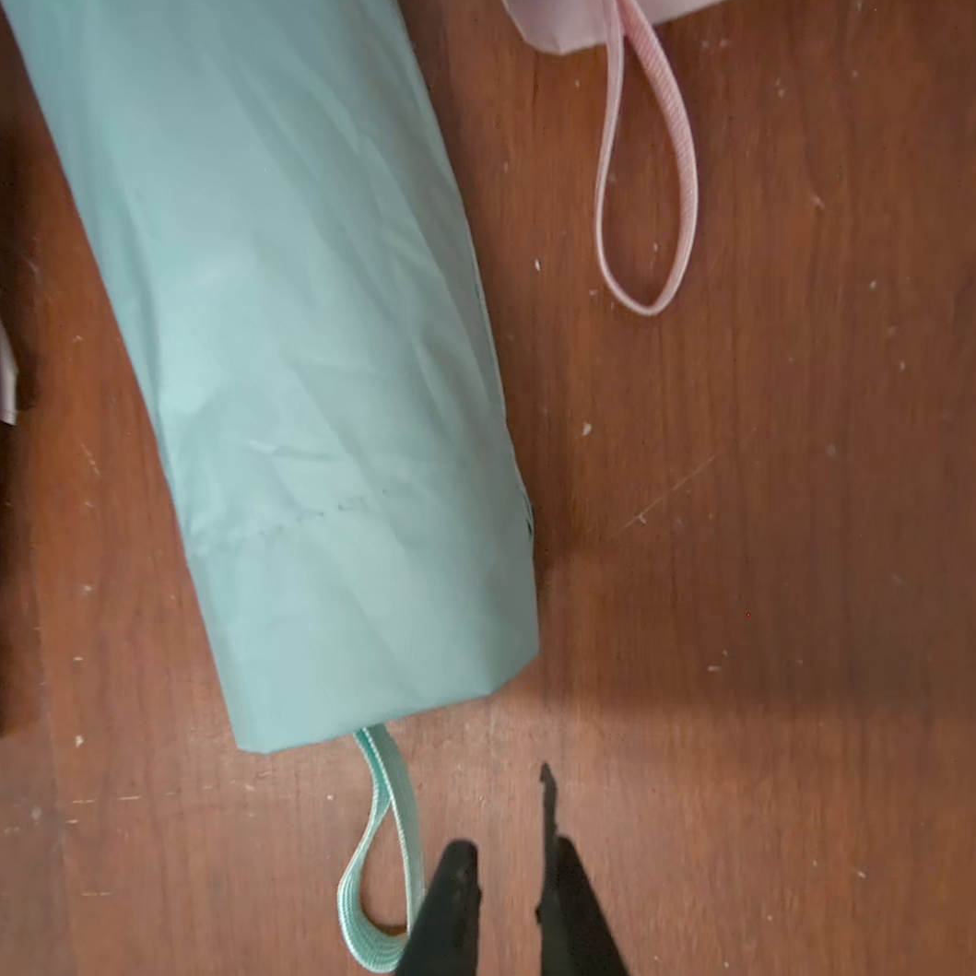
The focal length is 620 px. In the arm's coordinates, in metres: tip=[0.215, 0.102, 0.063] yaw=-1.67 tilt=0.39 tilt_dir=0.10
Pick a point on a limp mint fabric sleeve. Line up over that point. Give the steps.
Limp mint fabric sleeve: pixel (234, 102)
Spot straight below the gripper: (545, 735)
Gap right in the image ≈ -0.054 m
Gap up in the image ≈ 0.118 m
Image right, in the arm's axes = (cos(yaw), sin(yaw)) = (cos(-1.67), sin(-1.67)) = (-0.099, -0.995)
Image up, in the arm's axes = (-sin(yaw), cos(yaw)) = (0.995, -0.099)
Move = gap right * image right + gap up * image up = -0.054 * (-0.099, -0.995) + 0.118 * (0.995, -0.099) = (0.123, 0.042) m
Goal = tip + move = (0.215, 0.102) + (0.123, 0.042) = (0.338, 0.144) m
Length of the move = sqrt(0.123^2 + 0.042^2) = 0.130 m
Already lined up (within 0.02 m)? 0.130 >= 0.02, so no
